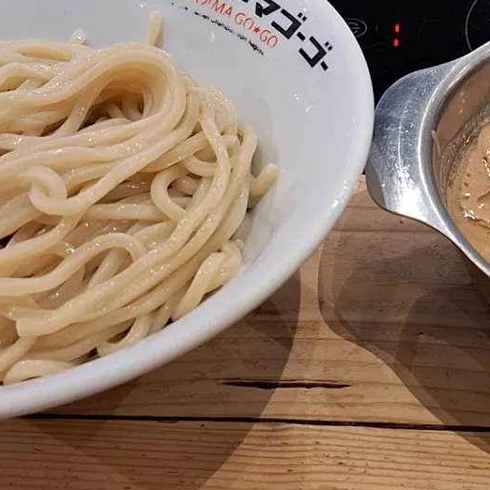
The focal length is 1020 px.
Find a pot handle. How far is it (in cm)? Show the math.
Location: (405, 149)
Edge pixels: (402, 215), (410, 73)
Size in pixels = sqrt((410 - 402)^2 + (215 - 73)^2) = 142 px
Real size: about 4.1 cm
Distance from the camera = focal length * real size / size in pixels = 1020 * 4.1 / 142 = 29.5 cm
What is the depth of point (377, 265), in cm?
33.6
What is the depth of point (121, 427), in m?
0.295
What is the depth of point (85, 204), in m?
0.290
